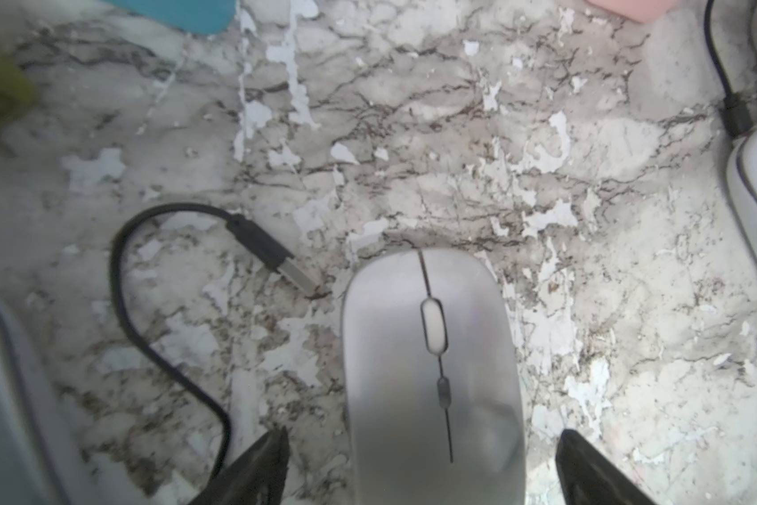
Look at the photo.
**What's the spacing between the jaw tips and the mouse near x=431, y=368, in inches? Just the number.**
0.9

